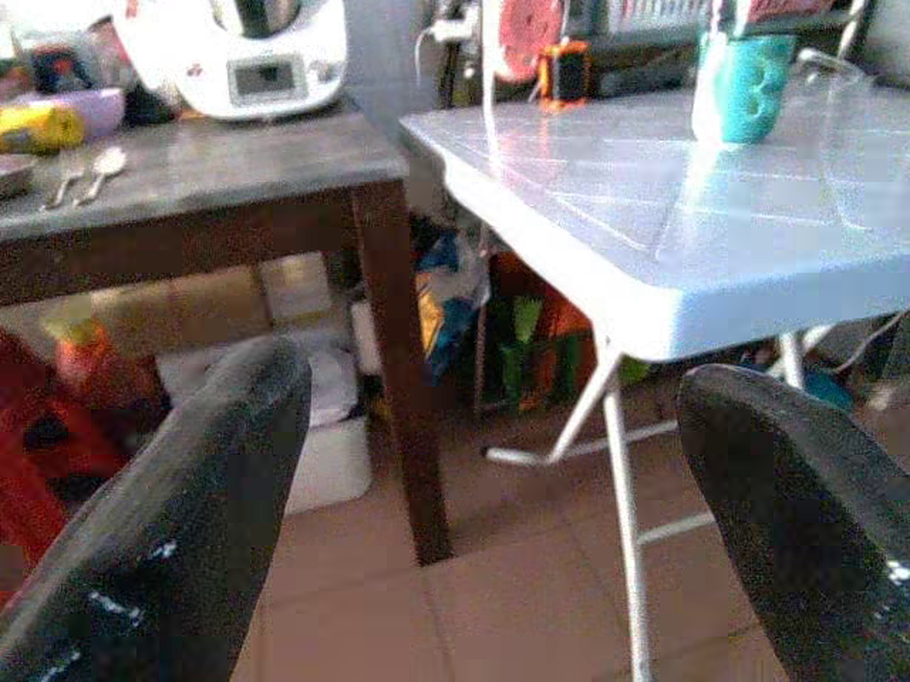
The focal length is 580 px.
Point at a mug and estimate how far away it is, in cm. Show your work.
Location: (744, 71)
Edges: (697, 82), (782, 92)
Size in pixels = √((782 - 697)² + (92 - 82)²) = 86 px
Actual size ≈ 7.6 cm
Depth = focal length · actual size / size in pixels = 580 · 7.6 / 86 = 51.3 cm
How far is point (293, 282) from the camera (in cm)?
115.9
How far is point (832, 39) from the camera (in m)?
1.102
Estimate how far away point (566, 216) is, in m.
0.432
